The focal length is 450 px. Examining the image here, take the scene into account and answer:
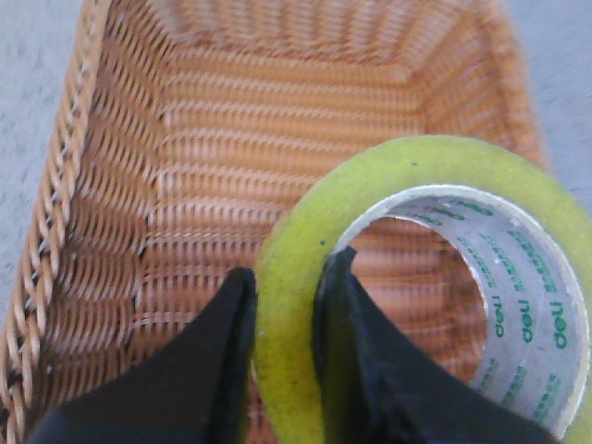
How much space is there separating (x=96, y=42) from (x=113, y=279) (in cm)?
11.9

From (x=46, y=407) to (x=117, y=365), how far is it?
0.044 meters

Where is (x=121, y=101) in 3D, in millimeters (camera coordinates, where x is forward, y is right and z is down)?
(248, -95, -55)

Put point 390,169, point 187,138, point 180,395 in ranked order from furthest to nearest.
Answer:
point 187,138, point 390,169, point 180,395

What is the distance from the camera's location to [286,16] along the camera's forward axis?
0.967 feet

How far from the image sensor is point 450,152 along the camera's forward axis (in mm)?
134

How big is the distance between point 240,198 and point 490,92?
0.159 metres

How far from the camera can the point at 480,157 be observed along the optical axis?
135 mm

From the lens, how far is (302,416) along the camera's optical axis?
0.117 metres

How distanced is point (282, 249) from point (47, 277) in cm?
11.4

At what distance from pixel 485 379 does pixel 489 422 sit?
0.115m

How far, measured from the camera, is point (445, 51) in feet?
0.988

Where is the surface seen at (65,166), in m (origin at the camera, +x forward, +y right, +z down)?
(0.202, -0.102, -0.016)

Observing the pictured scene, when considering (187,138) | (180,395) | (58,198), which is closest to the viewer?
(180,395)

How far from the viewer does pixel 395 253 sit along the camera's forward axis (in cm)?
26.7

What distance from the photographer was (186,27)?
0.968 ft

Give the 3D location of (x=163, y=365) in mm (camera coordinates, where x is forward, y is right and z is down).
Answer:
(74, -22, 27)

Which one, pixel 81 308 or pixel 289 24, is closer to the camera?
pixel 81 308

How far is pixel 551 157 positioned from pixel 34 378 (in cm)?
33.8

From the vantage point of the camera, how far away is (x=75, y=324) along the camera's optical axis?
0.643 feet

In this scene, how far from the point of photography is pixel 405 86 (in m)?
0.320

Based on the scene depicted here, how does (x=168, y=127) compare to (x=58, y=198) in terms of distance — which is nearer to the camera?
(x=58, y=198)

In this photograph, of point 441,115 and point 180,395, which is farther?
point 441,115
